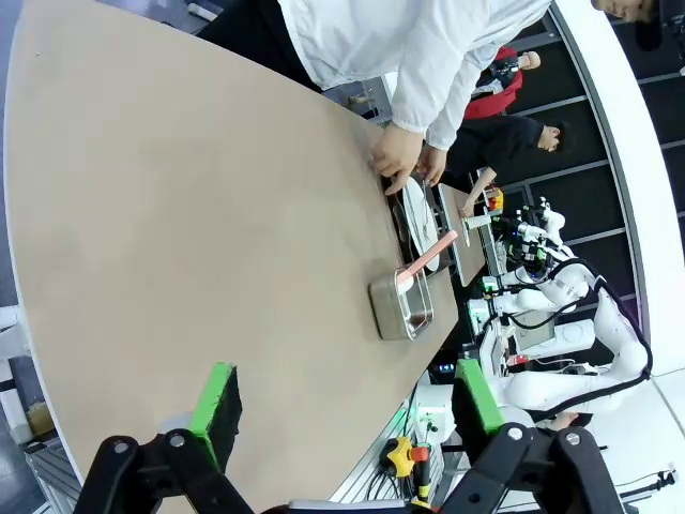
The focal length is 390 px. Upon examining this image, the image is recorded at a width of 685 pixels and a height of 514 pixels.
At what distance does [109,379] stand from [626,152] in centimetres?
504.0

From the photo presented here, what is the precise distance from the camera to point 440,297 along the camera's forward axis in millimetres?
1082

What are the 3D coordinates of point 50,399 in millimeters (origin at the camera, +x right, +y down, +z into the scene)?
(-192, 91, 195)

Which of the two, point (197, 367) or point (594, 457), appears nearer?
point (594, 457)

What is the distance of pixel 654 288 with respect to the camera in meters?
3.53

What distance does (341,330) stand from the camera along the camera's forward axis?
554 millimetres

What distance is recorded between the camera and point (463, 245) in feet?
7.50

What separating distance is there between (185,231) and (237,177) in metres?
0.11

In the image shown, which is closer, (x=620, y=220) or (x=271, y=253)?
(x=271, y=253)

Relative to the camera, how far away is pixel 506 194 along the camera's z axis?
15.001ft

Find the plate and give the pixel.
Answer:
(420, 220)

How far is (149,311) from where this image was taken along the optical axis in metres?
0.29

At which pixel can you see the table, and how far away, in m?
(162,237), 0.317 m

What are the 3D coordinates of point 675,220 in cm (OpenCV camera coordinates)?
(389.8, -49.9, 331.0)

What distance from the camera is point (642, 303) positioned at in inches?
145.13

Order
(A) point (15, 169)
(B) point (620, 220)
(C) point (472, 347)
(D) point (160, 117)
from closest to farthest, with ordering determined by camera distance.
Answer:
(A) point (15, 169), (D) point (160, 117), (C) point (472, 347), (B) point (620, 220)

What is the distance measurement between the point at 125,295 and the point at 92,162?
0.11m

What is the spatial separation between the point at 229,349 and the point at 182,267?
0.300ft

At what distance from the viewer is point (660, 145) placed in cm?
330.8

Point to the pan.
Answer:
[401,306]
